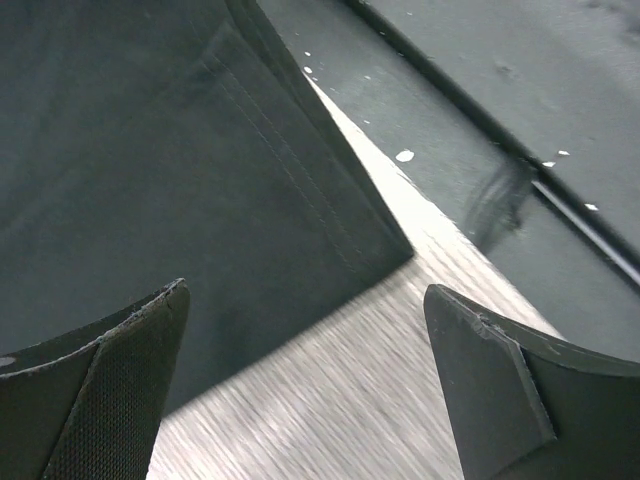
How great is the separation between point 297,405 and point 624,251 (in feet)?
0.47

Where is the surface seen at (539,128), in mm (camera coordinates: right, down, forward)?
(85, -44, 151)

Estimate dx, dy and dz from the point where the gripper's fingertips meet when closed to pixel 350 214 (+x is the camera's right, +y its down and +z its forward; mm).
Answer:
(16, -30, 17)

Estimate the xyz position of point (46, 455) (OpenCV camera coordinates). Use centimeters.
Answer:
(-4.9, 3.8, 7.0)

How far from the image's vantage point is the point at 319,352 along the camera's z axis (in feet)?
0.56

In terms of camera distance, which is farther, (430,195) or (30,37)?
(30,37)

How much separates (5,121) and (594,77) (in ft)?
0.93

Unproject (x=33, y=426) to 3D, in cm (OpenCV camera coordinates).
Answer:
(-4.9, 3.1, 6.6)

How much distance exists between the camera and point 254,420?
0.575ft

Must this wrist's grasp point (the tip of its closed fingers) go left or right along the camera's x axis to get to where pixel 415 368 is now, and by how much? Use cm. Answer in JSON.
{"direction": "right", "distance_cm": 4.2}

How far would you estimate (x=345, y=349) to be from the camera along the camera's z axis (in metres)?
0.17

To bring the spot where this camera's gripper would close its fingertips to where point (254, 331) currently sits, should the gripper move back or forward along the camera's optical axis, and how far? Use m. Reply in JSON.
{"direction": "forward", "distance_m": 0.027}

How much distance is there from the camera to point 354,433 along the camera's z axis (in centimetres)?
16.5

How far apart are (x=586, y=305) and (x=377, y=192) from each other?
95 mm

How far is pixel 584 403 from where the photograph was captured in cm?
6.5

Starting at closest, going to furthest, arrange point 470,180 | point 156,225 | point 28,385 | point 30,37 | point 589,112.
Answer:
point 28,385, point 589,112, point 470,180, point 156,225, point 30,37

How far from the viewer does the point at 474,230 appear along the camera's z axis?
0.17 m

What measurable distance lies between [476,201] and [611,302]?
0.214 feet

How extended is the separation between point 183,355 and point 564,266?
0.17m

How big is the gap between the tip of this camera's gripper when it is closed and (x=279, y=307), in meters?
0.03

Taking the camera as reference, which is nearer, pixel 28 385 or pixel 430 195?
pixel 28 385

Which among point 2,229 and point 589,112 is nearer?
point 589,112

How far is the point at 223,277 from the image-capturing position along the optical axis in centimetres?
18.1

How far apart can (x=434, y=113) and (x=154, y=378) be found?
0.15 meters

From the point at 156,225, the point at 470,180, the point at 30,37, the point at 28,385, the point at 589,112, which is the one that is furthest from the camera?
the point at 30,37

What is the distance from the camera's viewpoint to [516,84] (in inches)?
6.06

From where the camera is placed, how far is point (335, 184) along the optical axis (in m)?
0.17
